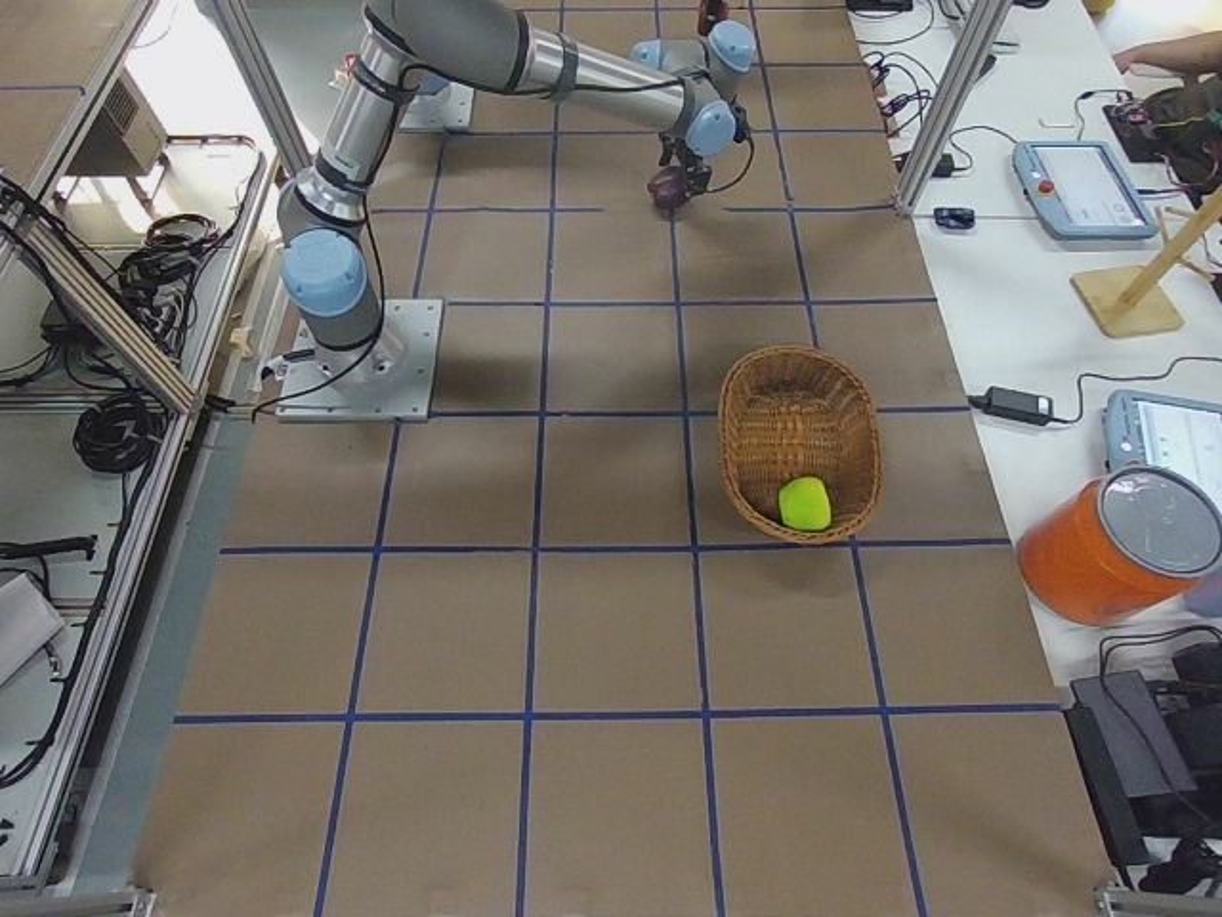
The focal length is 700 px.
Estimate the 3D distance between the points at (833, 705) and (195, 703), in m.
0.861
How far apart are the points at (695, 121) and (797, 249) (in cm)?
42.9
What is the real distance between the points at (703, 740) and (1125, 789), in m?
0.530
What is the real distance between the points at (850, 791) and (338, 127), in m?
1.136
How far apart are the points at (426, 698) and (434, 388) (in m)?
0.509
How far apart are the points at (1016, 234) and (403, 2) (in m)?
1.287
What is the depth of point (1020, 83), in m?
1.750
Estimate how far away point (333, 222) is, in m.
1.083
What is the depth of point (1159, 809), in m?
0.894
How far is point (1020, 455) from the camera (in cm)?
122.2
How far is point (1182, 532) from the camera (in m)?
0.931
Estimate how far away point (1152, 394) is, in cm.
123.9
